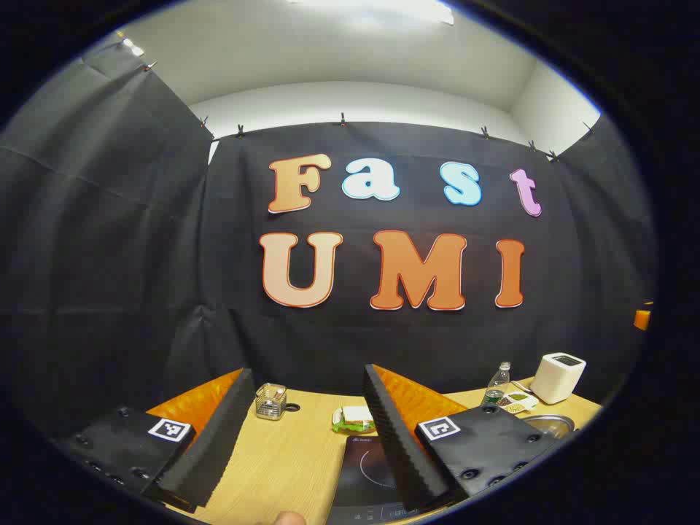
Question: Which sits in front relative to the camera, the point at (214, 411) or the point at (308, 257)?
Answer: The point at (214, 411) is closer to the camera.

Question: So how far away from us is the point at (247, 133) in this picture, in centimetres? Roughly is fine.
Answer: Its depth is about 97 centimeters.

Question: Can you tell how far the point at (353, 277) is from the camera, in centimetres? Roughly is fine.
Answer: It's 80 centimeters away.

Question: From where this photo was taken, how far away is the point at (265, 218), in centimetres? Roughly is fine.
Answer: Roughly 88 centimeters from the viewpoint.

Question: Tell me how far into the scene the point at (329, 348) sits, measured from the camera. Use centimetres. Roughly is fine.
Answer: Somewhere near 77 centimeters.

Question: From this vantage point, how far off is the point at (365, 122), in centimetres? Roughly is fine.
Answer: The point at (365, 122) sits about 94 centimeters away.

